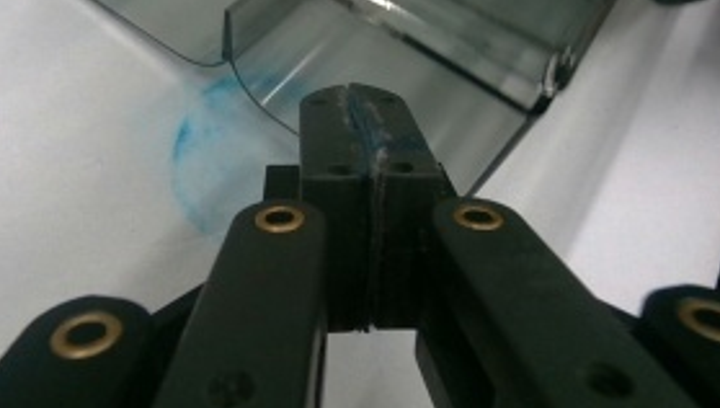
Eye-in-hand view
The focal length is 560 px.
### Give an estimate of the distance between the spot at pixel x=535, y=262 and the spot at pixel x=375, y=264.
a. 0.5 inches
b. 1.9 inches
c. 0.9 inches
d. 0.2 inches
c

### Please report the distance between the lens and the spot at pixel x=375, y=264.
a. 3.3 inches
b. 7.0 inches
a

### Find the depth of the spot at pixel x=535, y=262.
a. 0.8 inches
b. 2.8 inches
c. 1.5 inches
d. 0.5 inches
b

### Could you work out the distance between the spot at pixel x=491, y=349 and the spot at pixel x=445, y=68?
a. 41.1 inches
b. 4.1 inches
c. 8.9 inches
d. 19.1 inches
b

